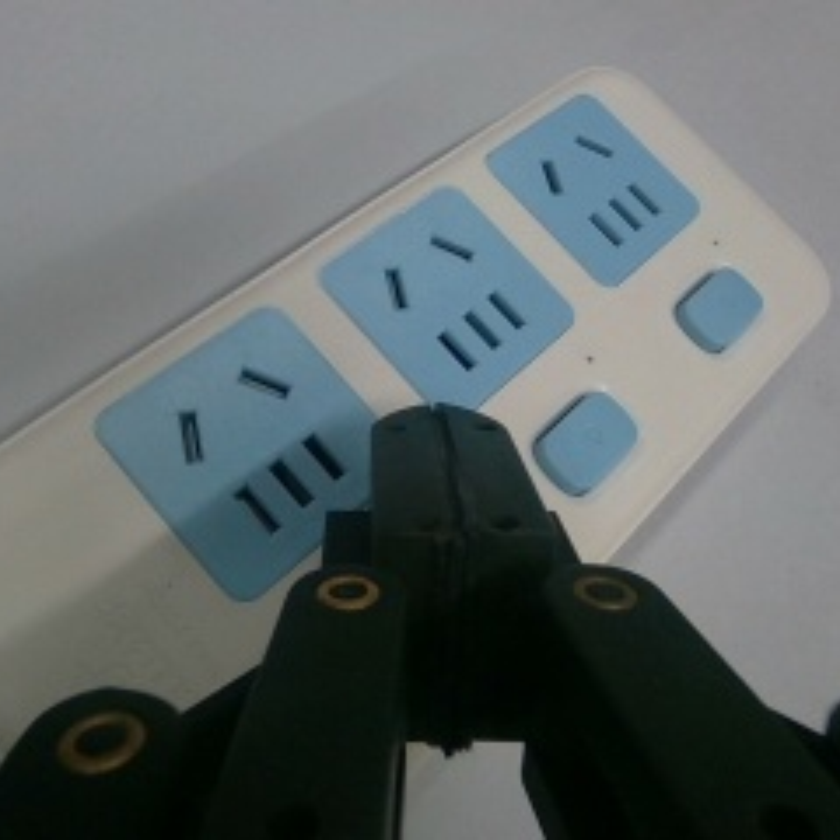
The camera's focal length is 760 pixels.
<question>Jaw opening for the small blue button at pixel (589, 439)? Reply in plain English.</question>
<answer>roughly 1.2 cm</answer>
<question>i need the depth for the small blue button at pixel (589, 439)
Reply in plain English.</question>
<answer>Somewhere near 12.6 cm.</answer>
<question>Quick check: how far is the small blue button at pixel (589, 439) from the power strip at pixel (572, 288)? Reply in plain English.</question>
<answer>2.9 cm</answer>
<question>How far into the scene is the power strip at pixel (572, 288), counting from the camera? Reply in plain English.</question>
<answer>The power strip at pixel (572, 288) sits about 13.7 cm away.</answer>
